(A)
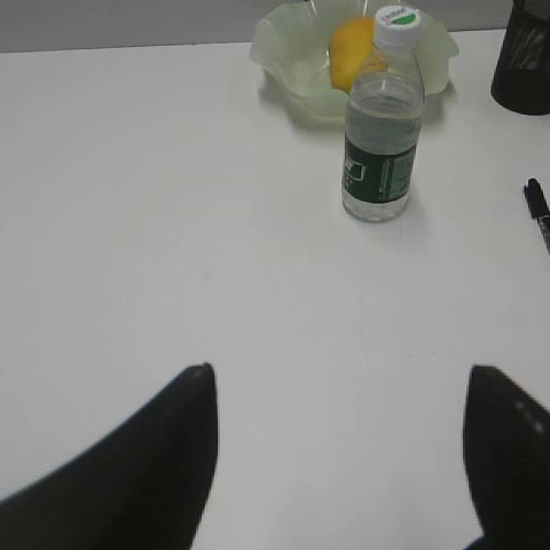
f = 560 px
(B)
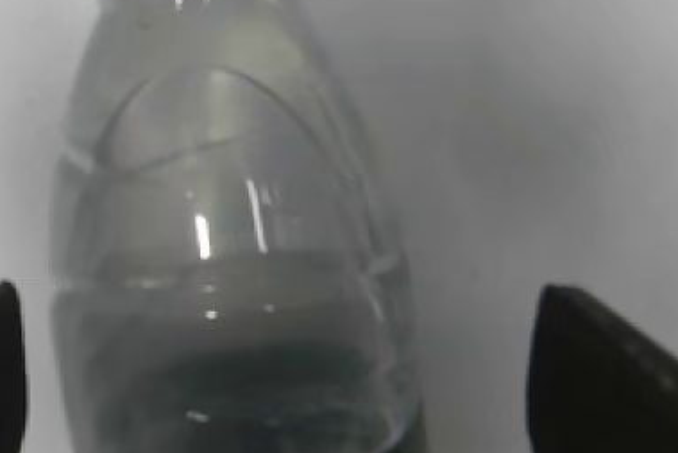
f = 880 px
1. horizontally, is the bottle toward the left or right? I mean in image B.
Left
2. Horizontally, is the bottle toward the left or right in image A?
Right
